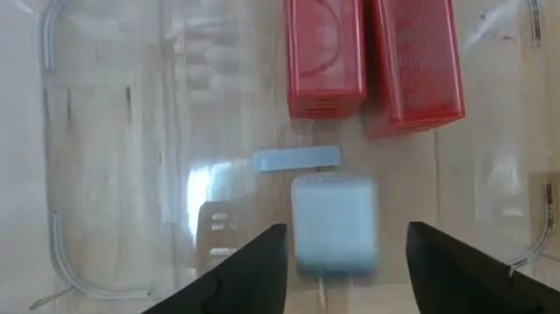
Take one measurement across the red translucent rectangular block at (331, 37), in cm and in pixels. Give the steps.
Actual span ≈ 2.5 cm
Opposite edges: (286, 39), (362, 36)
Apparent span = sqrt((362 - 286)^2 + (39 - 36)^2) = 76 px
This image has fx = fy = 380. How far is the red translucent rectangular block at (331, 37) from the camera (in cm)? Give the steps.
Distance = focal length * actual span / apparent span = 380 * 2.5 / 76 = 12.5 cm
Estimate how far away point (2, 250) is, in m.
0.166
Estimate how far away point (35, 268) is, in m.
0.167
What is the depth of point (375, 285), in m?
0.174
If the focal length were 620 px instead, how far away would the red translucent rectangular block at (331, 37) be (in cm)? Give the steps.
Distance = focal length * actual span / apparent span = 620 * 2.5 / 76 = 20.4 cm
